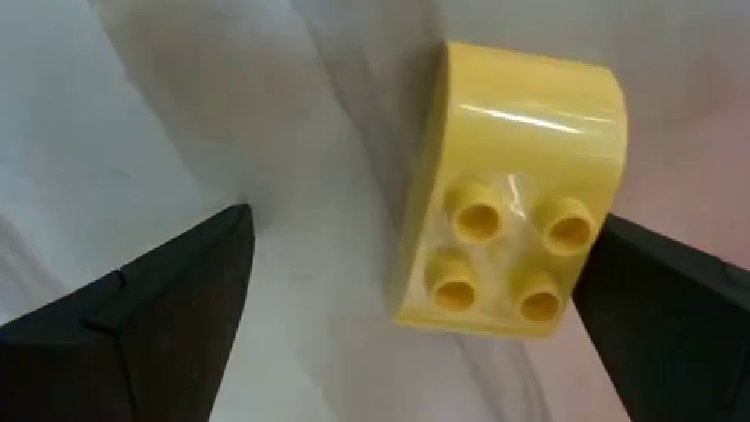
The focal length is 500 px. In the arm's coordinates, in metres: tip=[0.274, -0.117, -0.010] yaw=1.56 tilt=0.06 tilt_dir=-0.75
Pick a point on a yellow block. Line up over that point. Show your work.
Yellow block: pixel (514, 186)
Going straight down, the gripper lands at: (415, 229)
Offset right in the image ≈ 0.015 m
Offset up in the image ≈ 0.022 m
Image right, in the arm's axes = (cos(yaw), sin(yaw)) = (cos(1.56), sin(1.56)) = (0.011, 1.000)
Image up, in the arm's axes = (-sin(yaw), cos(yaw)) = (-1.000, 0.011)
Move = offset right · image right + offset up · image up = 0.015 · (0.011, 1.000) + 0.022 · (-1.000, 0.011) = (-0.022, 0.015) m
New position = tip + move = (0.274, -0.117) + (-0.022, 0.015) = (0.252, -0.102) m
Length of the move = √((-0.022)² + 0.015²) = 0.027 m
Already lined up (within 0.02 m)? 0.027 ≥ 0.02, so no
